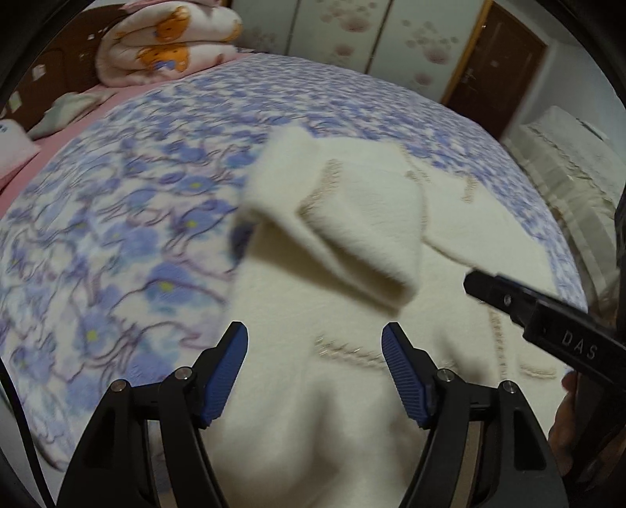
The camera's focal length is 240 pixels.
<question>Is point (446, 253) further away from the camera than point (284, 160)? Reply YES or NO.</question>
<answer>YES</answer>
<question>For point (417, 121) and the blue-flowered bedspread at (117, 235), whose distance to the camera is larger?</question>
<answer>point (417, 121)</answer>
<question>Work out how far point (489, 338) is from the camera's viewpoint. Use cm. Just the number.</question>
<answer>21.2</answer>
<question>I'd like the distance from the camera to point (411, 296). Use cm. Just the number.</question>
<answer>20.3</answer>
